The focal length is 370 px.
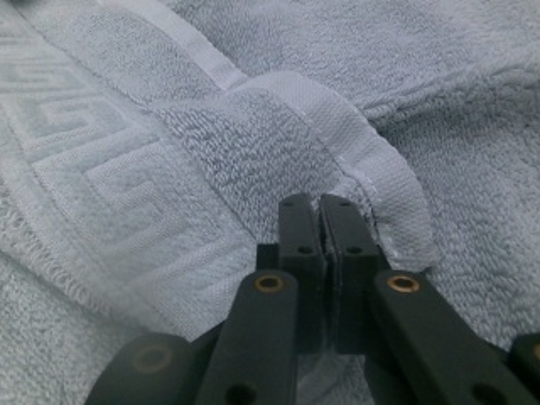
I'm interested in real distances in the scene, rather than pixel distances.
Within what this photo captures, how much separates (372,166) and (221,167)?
4.9 cm

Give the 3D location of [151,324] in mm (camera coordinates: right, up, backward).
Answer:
(-32, -33, -100)

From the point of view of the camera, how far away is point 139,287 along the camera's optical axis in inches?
4.07

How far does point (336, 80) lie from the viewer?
6.34 inches

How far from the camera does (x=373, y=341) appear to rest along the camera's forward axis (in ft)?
0.239

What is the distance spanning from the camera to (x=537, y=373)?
0.050 meters

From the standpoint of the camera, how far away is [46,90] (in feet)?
0.551

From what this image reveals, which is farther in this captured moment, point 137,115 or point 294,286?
point 137,115

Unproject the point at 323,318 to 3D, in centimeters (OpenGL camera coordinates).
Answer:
(1.2, -2.6, -8.2)

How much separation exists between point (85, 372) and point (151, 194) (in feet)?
0.172

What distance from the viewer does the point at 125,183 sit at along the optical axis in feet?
0.393

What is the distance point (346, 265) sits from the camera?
0.250ft

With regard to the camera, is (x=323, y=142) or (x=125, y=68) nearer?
(x=323, y=142)

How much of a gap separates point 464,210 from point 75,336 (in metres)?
0.126

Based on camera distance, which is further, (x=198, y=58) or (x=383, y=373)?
(x=198, y=58)

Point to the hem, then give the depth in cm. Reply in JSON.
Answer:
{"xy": [380, 179], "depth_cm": 11.4}

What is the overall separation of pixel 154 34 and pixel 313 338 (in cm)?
17.1

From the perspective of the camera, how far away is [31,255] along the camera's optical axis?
0.359 feet
